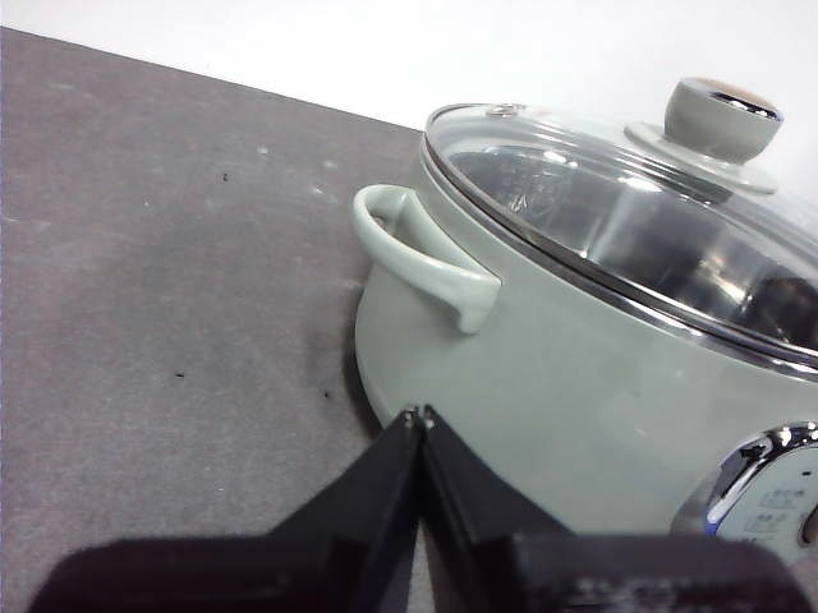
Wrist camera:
breadth of the knob @ (713, 118)	3.6 cm.
the knob @ (713, 118) estimated length	5.3 cm.
range to the lid	33.0 cm.
the knob @ (713, 118) depth	28.7 cm.
